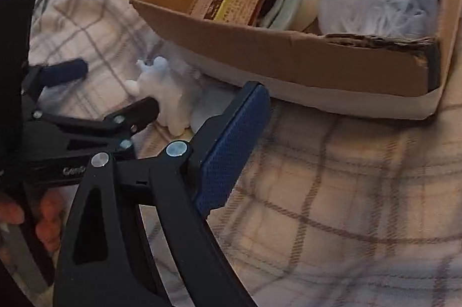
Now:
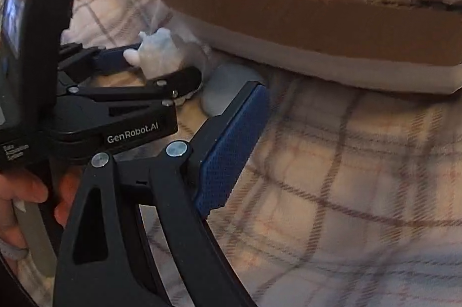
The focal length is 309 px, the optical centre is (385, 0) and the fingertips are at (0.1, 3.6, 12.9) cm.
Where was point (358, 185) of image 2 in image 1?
[336, 205]
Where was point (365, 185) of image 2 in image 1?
[342, 205]
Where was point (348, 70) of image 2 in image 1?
[323, 99]
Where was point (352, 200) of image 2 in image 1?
[331, 218]
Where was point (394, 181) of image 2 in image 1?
[369, 201]
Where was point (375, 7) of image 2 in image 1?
[337, 47]
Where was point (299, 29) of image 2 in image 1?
[275, 62]
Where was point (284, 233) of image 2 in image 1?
[268, 247]
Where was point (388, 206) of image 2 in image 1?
[363, 224]
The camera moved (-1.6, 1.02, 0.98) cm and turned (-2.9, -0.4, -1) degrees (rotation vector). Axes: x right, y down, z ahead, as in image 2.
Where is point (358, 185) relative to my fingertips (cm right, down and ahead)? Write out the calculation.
Match in image 1: (336, 205)
Lens distortion: too large to triangulate
Depth by eye ≈ 15.8 cm
Right of the camera ≈ -1.6 cm
Down from the camera ≈ 10.9 cm
Offset = (right, down, depth) - fingertips = (-1.6, 10.9, 15.8) - (0.1, 3.6, 12.9) = (-1.7, 7.3, 2.9) cm
Between the fingers? no
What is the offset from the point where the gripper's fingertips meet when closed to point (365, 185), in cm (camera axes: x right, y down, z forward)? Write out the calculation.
Match in image 1: (342, 205)
Lens distortion: too large to triangulate
Depth by eye ≈ 15.7 cm
Right of the camera ≈ -1.2 cm
Down from the camera ≈ 10.8 cm
Offset = (right, down, depth) - fingertips = (-1.2, 10.8, 15.7) - (0.1, 3.6, 12.9) = (-1.3, 7.2, 2.8) cm
Between the fingers? no
